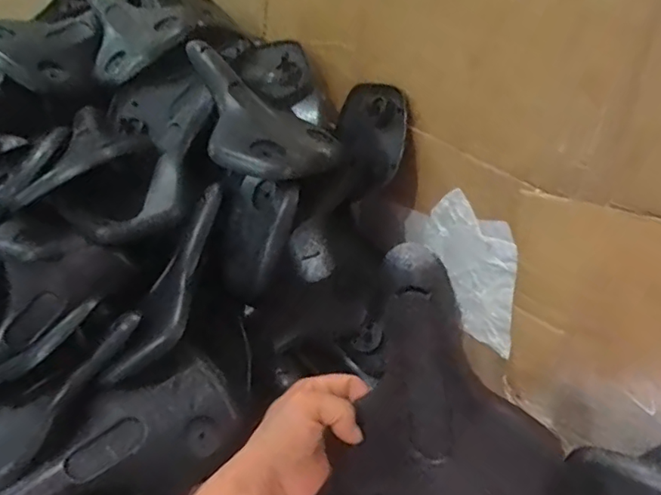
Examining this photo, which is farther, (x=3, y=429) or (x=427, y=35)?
(x=427, y=35)

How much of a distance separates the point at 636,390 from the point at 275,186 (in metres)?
0.422

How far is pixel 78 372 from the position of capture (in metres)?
0.597

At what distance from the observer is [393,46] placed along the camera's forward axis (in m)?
0.751

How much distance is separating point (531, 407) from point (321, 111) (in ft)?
1.660

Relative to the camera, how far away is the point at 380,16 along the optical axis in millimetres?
757

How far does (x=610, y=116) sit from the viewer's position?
0.486 metres

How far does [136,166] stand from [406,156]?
0.343m

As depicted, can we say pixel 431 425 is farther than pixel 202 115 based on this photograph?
No

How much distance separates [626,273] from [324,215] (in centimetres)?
33.2

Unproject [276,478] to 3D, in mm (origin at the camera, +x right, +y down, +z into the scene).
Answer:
(-38, 161, 388)

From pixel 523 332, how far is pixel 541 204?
0.147 meters

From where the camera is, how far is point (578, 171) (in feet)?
1.766

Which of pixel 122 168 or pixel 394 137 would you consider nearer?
pixel 122 168

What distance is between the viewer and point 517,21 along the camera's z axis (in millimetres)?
559

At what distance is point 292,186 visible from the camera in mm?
613

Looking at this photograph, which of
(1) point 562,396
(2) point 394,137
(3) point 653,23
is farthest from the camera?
(2) point 394,137

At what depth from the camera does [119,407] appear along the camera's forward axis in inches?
23.08

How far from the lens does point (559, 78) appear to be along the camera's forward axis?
1.743 ft

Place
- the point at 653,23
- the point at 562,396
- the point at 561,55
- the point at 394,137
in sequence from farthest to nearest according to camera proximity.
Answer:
the point at 394,137, the point at 562,396, the point at 561,55, the point at 653,23

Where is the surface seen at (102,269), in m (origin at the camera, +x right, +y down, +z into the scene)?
(-0.293, 0.028, 0.727)

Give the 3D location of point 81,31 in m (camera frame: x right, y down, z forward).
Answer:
(-0.382, -0.333, 0.870)

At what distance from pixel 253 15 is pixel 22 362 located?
2.351 ft
